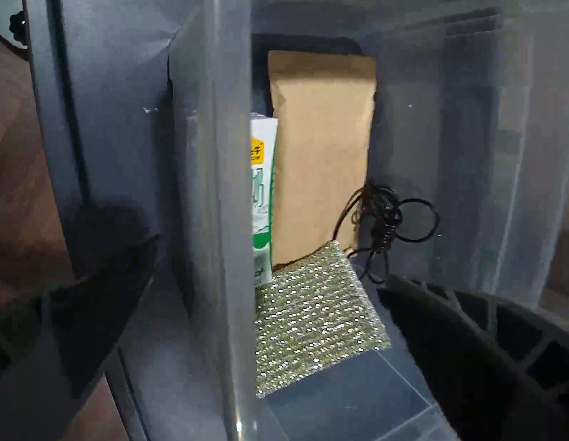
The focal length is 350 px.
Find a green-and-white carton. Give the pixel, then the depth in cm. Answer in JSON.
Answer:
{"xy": [261, 199], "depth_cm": 23.9}

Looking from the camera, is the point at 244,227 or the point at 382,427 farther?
the point at 382,427

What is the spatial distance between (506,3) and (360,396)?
0.280 metres

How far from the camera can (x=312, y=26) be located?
0.791 ft

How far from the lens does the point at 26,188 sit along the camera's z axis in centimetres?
86.8

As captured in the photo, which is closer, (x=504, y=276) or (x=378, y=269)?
(x=504, y=276)

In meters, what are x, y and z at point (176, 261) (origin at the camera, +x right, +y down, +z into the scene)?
(-0.083, 0.033, 0.268)

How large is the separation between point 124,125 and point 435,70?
0.720ft

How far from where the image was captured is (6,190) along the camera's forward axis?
84.5 cm

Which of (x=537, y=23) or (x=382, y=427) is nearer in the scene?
(x=537, y=23)

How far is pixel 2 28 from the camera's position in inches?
25.83

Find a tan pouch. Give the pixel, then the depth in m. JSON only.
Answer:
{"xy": [321, 145], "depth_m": 0.266}

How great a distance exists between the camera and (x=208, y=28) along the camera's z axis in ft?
0.231

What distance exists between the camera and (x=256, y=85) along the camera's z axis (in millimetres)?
243

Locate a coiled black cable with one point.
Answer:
[385,213]

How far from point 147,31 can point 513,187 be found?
0.253 meters

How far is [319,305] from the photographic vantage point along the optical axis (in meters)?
0.271

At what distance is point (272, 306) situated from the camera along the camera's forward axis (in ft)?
0.883

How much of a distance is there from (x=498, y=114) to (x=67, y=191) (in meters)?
0.251

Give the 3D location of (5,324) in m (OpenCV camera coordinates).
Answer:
(-0.055, 0.022, 0.062)
